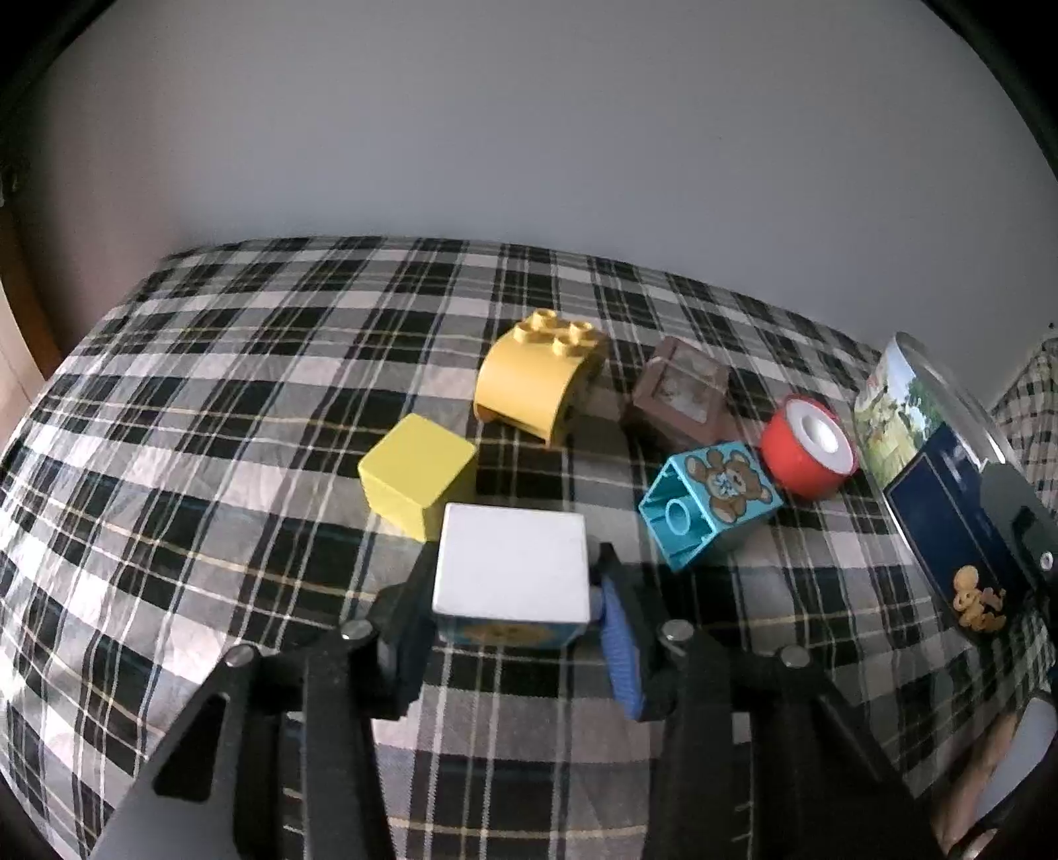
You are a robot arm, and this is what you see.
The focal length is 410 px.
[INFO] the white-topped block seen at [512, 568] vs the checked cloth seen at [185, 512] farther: The checked cloth.
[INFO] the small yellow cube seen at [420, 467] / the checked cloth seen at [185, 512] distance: 0.105 metres.
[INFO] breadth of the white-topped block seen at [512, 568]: 0.038 metres.
